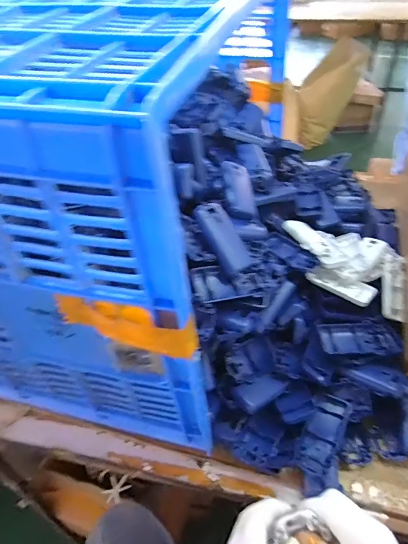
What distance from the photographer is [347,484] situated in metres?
0.49

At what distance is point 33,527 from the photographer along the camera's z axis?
3.467 ft

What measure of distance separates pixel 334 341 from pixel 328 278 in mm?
94

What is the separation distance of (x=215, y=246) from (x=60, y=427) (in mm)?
340

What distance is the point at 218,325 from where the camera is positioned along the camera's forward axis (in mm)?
444

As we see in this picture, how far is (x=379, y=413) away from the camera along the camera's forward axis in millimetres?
517

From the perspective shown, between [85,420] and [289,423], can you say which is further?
[85,420]

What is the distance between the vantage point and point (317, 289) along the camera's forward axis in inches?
22.06

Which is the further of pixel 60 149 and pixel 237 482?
pixel 237 482

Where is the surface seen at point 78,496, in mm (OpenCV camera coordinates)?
(-254, 452, 836)

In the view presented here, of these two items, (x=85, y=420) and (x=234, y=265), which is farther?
(x=85, y=420)

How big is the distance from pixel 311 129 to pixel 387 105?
1.375 feet

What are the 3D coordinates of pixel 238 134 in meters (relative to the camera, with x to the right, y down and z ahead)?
(0.059, -0.236, 0.632)

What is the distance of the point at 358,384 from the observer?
20.04 inches

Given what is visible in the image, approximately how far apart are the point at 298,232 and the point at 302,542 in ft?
1.27

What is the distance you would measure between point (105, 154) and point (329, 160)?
29.31 inches

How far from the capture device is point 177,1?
42.9 cm

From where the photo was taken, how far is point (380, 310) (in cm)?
54.2

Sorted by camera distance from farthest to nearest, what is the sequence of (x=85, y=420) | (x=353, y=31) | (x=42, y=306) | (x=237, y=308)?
(x=353, y=31), (x=85, y=420), (x=237, y=308), (x=42, y=306)

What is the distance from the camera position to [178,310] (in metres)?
0.30

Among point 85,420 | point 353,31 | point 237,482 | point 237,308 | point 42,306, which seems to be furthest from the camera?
point 353,31

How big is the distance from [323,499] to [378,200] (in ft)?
2.39

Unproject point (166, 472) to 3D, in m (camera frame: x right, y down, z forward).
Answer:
(-0.047, 0.256, 0.523)
